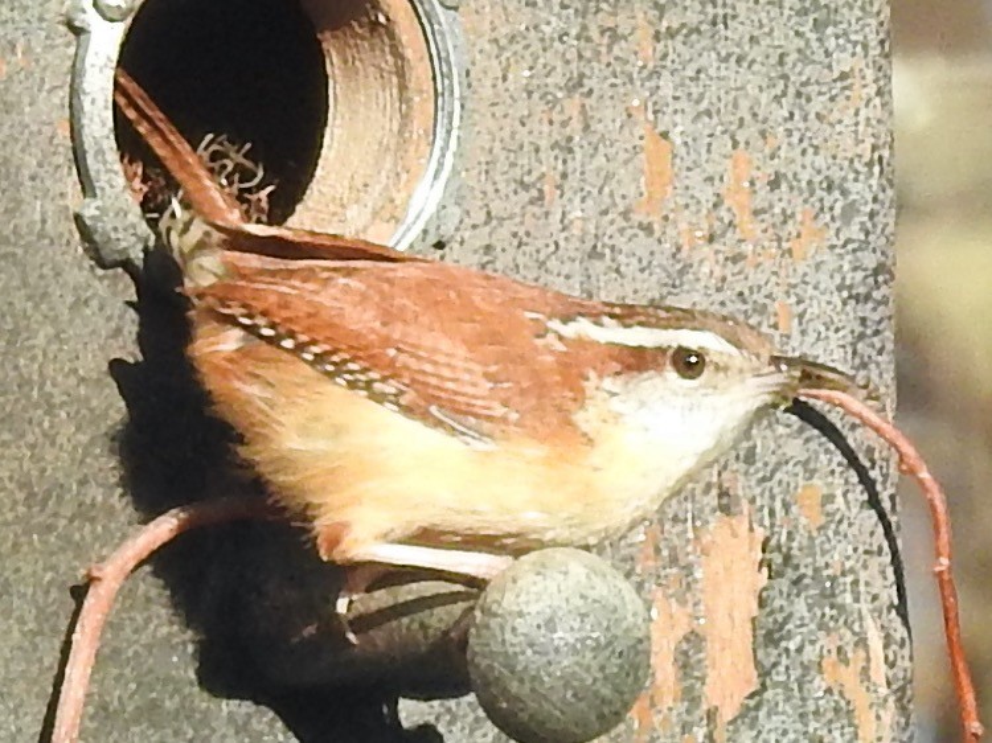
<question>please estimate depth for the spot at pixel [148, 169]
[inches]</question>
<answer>24.2</answer>
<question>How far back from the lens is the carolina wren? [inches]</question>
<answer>20.9</answer>
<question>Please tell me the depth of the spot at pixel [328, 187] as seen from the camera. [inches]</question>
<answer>23.3</answer>
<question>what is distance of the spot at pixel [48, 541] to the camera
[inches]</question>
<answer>21.3</answer>
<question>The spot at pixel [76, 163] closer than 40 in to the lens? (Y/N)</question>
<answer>Y.</answer>
